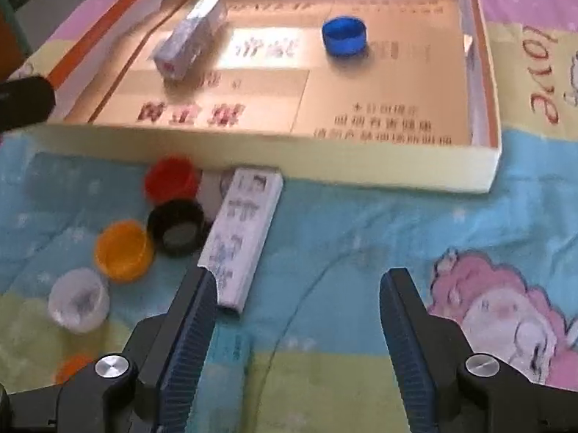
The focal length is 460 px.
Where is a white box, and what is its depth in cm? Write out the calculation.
Pixel: (241, 239)
Edges: (212, 227), (264, 244)
Span in the image = sqrt((264 - 212)^2 + (244 - 227)^2) = 55 px
True span: about 2.6 cm
Depth = focal length * true span / span in the image = 460 * 2.6 / 55 = 21.7 cm
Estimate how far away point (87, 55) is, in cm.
33.1
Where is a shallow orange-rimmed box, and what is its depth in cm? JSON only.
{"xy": [487, 70], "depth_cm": 23.7}
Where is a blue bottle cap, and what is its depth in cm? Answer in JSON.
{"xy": [345, 35], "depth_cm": 30.7}
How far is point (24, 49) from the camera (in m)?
1.486
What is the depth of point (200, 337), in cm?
9.9
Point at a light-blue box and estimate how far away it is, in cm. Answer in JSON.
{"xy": [217, 430], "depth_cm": 14.6}
